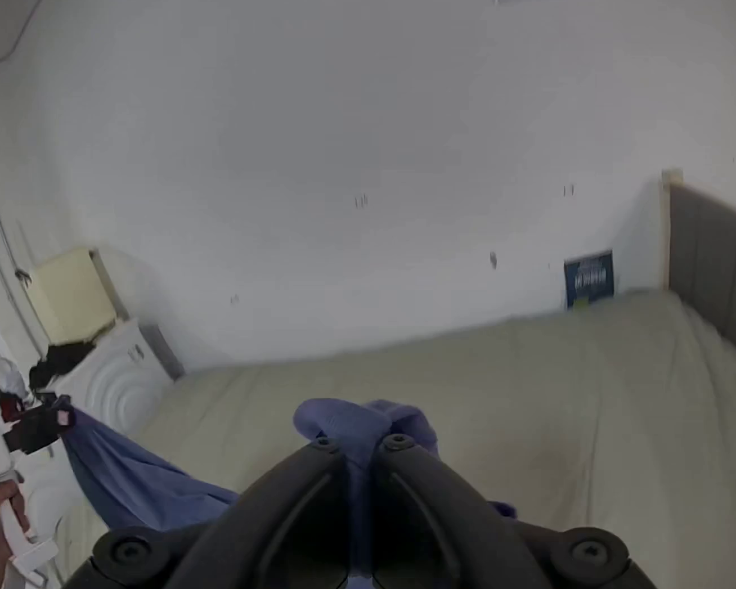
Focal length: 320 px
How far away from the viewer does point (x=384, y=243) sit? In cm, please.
The camera is 97.5 cm from point (x=384, y=243).
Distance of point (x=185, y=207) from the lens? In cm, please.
Roughly 107.7 cm.
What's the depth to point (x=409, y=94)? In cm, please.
Approximately 76.0 cm.
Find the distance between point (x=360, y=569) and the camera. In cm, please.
It's roughly 8.0 cm from the lens.
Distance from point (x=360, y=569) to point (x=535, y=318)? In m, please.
Straight line: 0.968 m.
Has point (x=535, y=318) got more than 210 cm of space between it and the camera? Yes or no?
no
